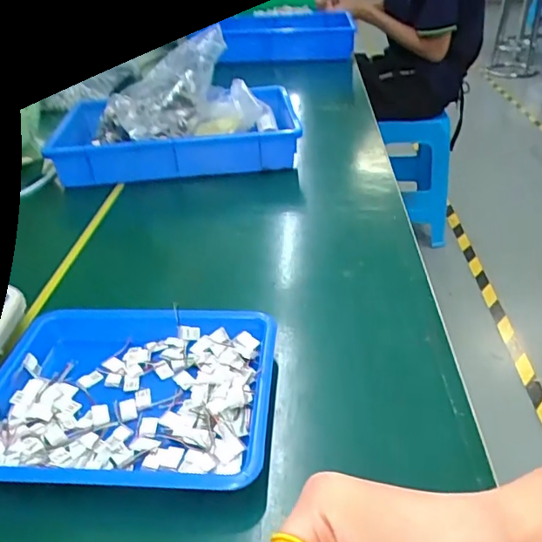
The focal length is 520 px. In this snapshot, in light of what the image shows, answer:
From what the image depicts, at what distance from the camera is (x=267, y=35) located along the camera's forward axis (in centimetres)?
114.6

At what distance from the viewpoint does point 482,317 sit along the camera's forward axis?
1.653m

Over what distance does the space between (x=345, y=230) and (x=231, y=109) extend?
0.324 m

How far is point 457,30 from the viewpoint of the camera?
1.439m

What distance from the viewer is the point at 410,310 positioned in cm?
49.2

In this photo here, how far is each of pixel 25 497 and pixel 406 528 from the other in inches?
9.75

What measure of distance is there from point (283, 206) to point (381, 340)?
11.59 inches

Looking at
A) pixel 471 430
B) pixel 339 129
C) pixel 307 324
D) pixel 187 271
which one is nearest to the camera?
pixel 471 430

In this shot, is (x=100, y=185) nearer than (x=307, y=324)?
No

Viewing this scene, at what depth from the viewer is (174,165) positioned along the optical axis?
0.747 metres

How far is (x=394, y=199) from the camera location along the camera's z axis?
669mm

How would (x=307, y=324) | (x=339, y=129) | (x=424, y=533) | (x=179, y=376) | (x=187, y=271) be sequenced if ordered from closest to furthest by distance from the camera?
(x=424, y=533) → (x=179, y=376) → (x=307, y=324) → (x=187, y=271) → (x=339, y=129)

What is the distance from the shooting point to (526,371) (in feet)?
4.730

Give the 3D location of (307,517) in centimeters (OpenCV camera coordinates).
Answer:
(1.4, 9.4, 20.0)

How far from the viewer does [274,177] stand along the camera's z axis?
759 millimetres

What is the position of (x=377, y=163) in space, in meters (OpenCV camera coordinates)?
(0.158, -0.160, 0.778)

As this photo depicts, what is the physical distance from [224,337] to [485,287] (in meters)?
1.526

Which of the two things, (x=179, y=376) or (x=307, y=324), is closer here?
(x=179, y=376)

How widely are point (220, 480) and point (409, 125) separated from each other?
5.496 feet

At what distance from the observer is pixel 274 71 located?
1.208 metres

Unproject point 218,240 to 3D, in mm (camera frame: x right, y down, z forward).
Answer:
(-64, -37, 640)

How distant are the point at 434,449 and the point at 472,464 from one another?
0.026 m
